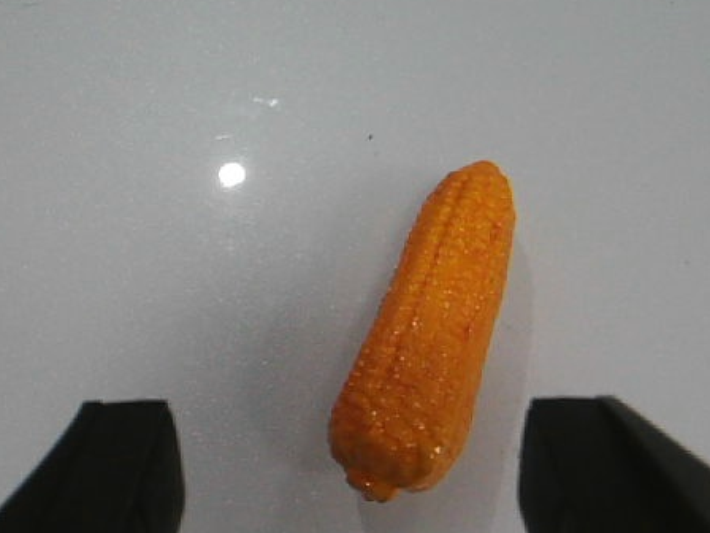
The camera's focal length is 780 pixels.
Q1. What is the depth value of the spot at (54, 165)?
A. 620 millimeters
B. 203 millimeters
C. 116 millimeters
D. 354 millimeters
A1. D

Q2. I'm checking: the spot at (84, 411) further than 200 millimeters from the camera?
A. Yes
B. No
A2. B

Q3. Estimate the distance from the camera to the spot at (490, 156).
A. 1252 millimeters
B. 816 millimeters
C. 532 millimeters
D. 347 millimeters
A3. D

